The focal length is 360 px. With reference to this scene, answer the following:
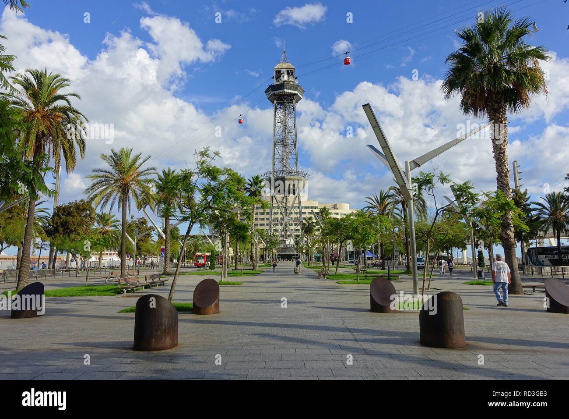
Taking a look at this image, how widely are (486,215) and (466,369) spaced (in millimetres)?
7309

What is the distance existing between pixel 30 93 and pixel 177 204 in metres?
12.0

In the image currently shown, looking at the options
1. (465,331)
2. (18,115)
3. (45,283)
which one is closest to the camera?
(18,115)

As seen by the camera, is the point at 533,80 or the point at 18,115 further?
the point at 533,80

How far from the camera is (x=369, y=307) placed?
1269cm

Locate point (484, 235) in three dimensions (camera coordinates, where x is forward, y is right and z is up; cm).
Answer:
(2881, 1617, -207)

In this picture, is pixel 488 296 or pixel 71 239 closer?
pixel 488 296

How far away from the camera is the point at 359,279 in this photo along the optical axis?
25.5 metres

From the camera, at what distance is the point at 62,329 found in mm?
8930

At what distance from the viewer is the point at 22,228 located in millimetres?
35625

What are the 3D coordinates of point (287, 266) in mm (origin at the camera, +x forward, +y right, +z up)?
(70188, 561, -11260)

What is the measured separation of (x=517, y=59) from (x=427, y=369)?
1497cm

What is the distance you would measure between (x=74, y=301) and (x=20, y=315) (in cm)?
443

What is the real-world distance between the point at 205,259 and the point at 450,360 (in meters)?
62.8

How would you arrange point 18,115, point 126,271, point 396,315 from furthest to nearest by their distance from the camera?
point 126,271
point 396,315
point 18,115

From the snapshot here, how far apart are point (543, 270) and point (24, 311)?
38.4 meters

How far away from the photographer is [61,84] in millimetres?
19234

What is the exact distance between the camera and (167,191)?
493 inches

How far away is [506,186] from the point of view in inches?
610

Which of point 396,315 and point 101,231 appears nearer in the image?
point 396,315

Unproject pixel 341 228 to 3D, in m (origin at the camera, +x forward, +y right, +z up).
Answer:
(26.92, 4.32, -1.41)

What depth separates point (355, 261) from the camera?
2525 inches
